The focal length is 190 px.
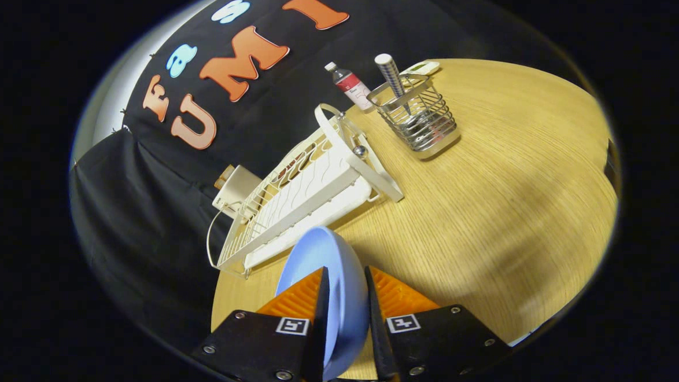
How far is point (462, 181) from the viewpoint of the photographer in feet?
0.540

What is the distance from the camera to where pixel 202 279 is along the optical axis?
0.672 m

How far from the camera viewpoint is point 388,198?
0.229 meters

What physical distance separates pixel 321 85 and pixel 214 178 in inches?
31.42

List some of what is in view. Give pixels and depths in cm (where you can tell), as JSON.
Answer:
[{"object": "wire basket", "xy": [420, 121]}, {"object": "white dish rack", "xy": [307, 190]}, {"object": "spoon", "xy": [391, 77]}, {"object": "white box", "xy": [235, 190], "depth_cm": 56.5}, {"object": "wooden table", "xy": [487, 219], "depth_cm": 12.2}, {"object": "light blue plate", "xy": [325, 260]}]

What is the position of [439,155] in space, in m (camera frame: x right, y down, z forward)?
(0.126, -0.052, 0.211)

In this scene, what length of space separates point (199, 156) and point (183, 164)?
0.125 m

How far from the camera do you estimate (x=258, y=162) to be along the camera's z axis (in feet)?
2.890

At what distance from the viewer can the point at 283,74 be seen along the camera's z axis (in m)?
0.590

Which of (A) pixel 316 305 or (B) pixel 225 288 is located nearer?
(A) pixel 316 305

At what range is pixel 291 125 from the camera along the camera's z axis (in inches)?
29.74

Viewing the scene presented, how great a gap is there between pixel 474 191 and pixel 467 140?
0.294 feet

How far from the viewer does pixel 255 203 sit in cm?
53.3

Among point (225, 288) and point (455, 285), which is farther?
point (225, 288)

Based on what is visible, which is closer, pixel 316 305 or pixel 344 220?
pixel 316 305

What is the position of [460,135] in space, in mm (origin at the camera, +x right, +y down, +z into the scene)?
(159, -85, 202)

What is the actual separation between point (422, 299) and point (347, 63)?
2.627ft

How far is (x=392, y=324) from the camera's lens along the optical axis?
6.0 centimetres
